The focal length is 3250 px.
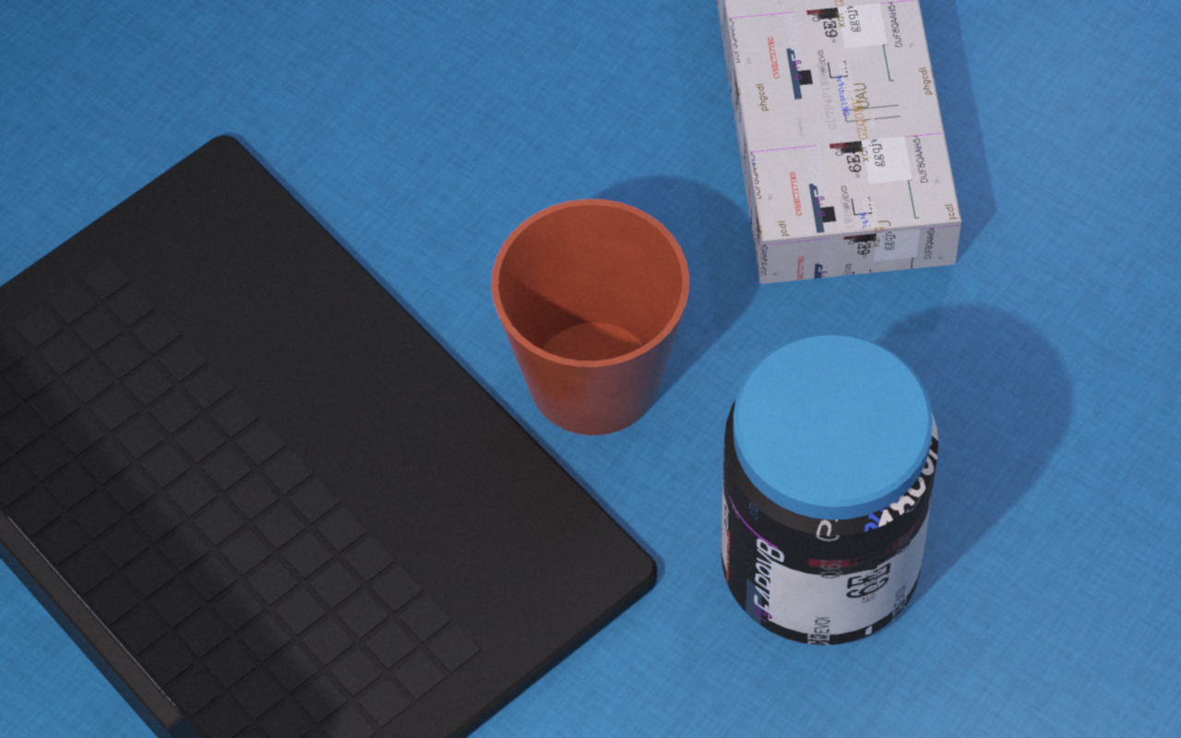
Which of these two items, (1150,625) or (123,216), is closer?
(1150,625)

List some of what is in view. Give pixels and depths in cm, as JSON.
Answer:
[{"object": "jar", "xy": [827, 488], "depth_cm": 128.2}, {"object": "laptop", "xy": [280, 481], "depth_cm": 141.9}]

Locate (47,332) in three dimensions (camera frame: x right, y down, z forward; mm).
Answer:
(-244, -16, 1460)

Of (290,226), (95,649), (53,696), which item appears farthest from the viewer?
(290,226)

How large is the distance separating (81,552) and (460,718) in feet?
0.604

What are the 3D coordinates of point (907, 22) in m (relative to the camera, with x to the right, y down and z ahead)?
(0.147, -0.161, 1.505)

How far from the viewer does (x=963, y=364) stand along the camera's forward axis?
4.777 ft

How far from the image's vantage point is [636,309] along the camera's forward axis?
1449 mm

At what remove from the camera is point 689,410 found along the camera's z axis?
1447 millimetres

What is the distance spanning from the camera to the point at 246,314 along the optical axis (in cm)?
146.4

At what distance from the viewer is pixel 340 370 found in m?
1.448

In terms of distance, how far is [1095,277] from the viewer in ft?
4.848

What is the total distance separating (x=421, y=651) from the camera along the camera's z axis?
137.6 cm

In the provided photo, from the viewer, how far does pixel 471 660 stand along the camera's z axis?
4.509 feet

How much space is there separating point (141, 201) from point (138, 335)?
7.3 centimetres

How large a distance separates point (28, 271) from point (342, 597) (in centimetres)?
22.5

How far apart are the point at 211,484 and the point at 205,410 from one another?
0.123ft

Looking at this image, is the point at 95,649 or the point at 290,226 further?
the point at 290,226
